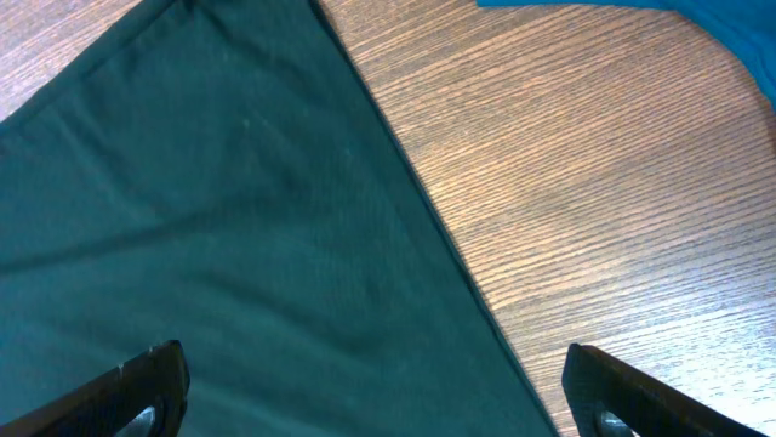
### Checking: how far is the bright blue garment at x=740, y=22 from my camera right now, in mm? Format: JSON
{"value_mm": 181}

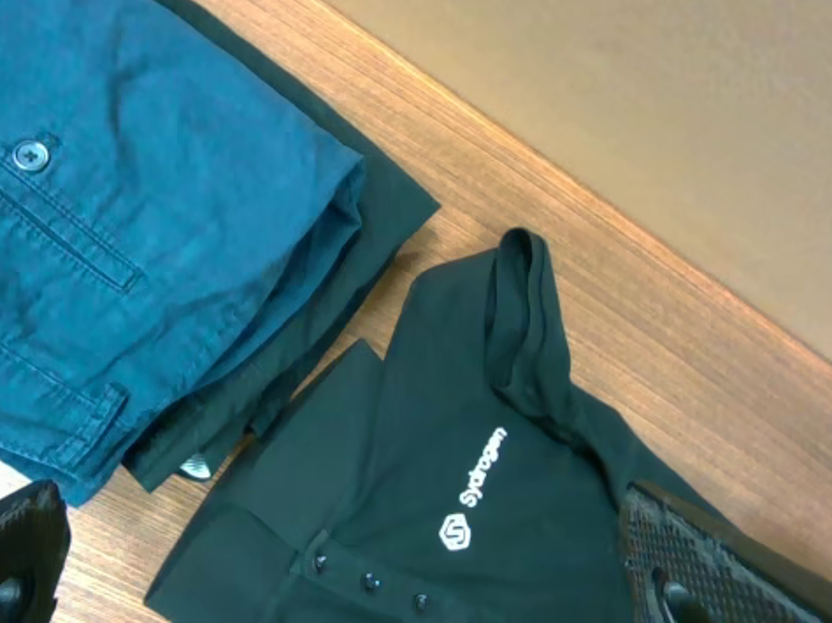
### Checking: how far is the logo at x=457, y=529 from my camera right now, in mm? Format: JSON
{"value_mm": 391}

